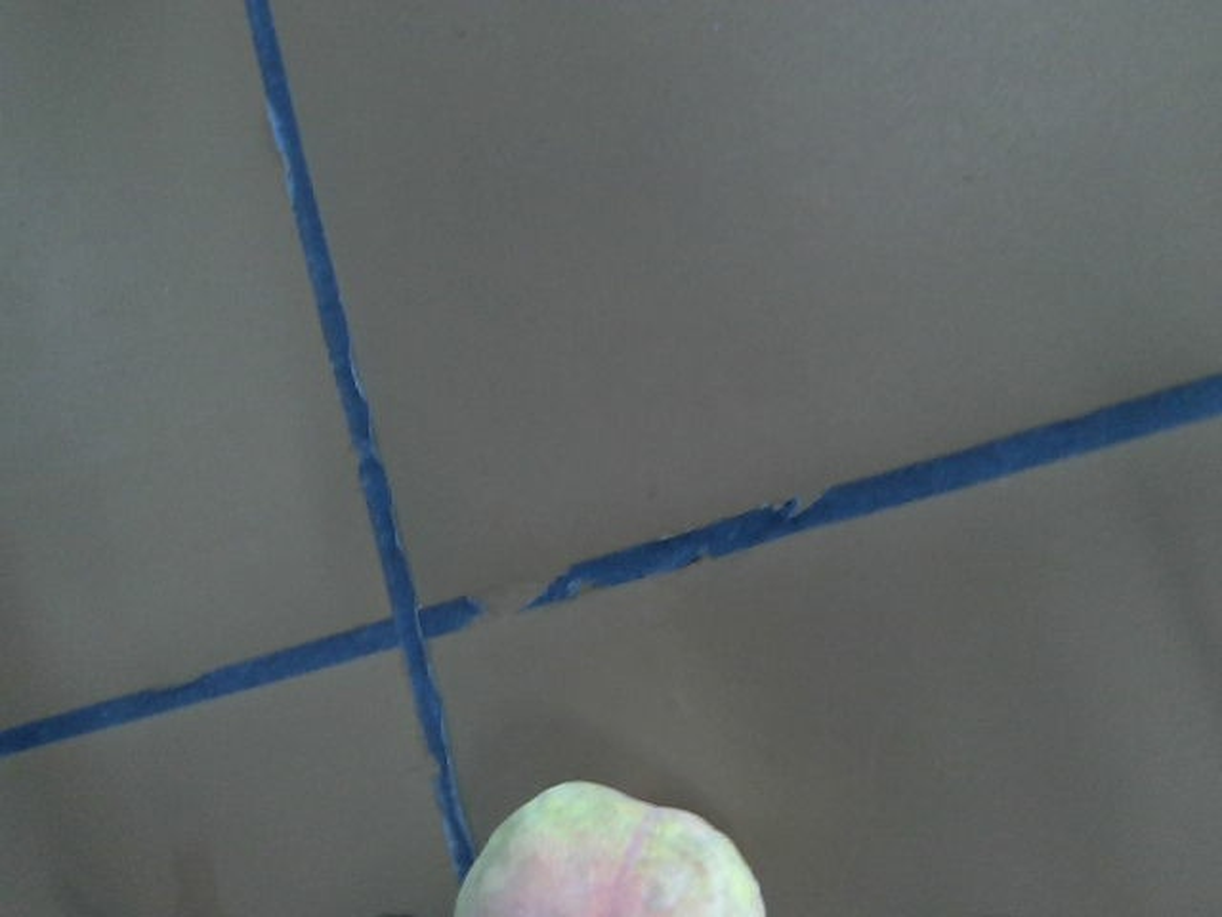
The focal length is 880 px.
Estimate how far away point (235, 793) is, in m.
0.31
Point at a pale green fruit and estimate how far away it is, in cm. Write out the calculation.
Location: (583, 851)
Edges: (485, 849), (736, 849)
Apparent size = 736 − 485 = 251 px
True size ≈ 6.5 cm
Distance from the camera = focal length × true size ÷ apparent size = 880 × 6.5 ÷ 251 = 22.8 cm
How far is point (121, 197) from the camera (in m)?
0.34
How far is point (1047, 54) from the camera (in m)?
0.23
